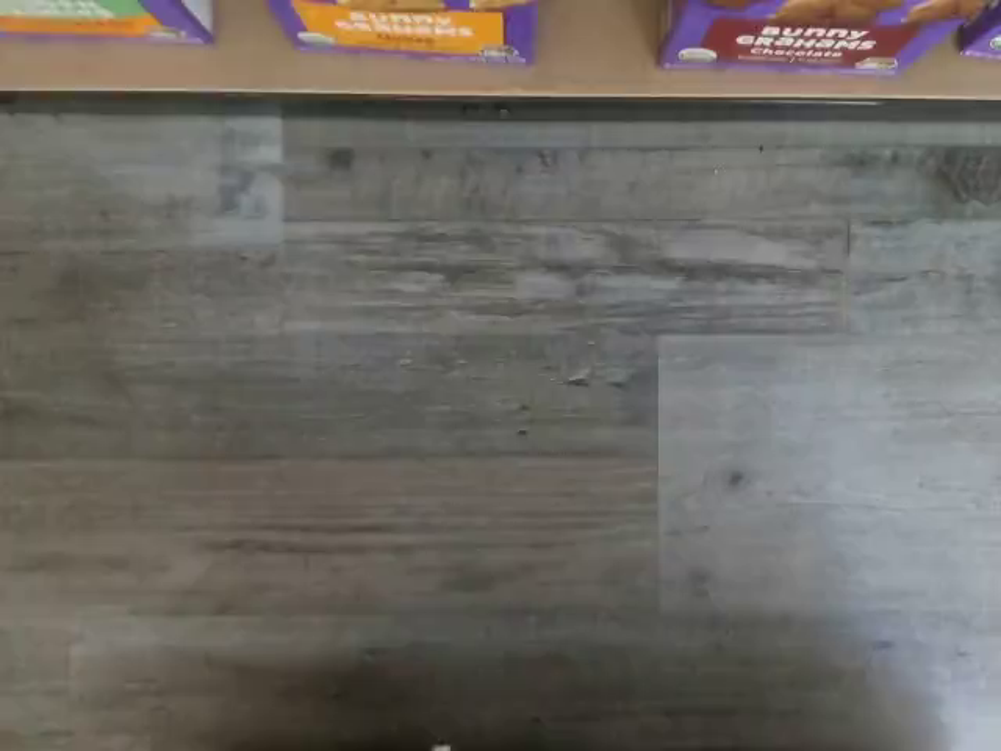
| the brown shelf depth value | 55 cm |
